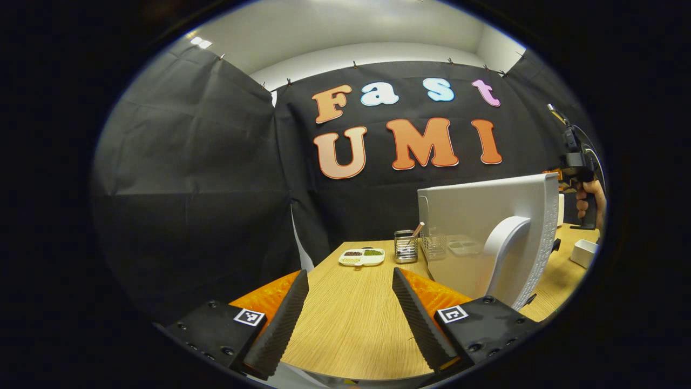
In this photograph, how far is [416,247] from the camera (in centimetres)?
51.7

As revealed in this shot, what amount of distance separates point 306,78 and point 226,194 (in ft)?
3.723

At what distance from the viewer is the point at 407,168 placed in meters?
0.838

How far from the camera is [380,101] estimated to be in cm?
85.8

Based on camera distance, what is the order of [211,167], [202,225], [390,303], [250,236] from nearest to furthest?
[390,303]
[202,225]
[211,167]
[250,236]

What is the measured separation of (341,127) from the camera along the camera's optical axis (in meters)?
0.918

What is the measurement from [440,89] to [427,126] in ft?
1.142

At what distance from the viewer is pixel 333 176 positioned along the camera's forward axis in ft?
3.111

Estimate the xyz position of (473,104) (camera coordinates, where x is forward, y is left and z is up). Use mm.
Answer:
(684, -792, 645)

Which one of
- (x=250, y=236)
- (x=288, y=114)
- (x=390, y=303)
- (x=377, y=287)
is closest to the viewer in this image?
(x=390, y=303)

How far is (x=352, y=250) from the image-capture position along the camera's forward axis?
652 mm

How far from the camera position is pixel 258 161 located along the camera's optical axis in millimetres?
805

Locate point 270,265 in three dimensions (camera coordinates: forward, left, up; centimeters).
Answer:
(74.3, 37.0, -38.3)

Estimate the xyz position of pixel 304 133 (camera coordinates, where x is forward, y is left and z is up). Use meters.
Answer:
(0.996, 0.253, 0.456)

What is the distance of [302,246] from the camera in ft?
3.399

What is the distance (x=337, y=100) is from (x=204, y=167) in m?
0.868

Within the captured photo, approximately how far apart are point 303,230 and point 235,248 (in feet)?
1.588

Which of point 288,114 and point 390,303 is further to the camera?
point 288,114

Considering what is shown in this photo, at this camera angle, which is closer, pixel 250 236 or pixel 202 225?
pixel 202 225

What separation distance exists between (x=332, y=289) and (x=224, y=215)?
1.650 ft

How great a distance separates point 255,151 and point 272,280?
762mm

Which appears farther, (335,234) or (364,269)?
(335,234)

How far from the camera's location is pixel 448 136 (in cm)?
75.5
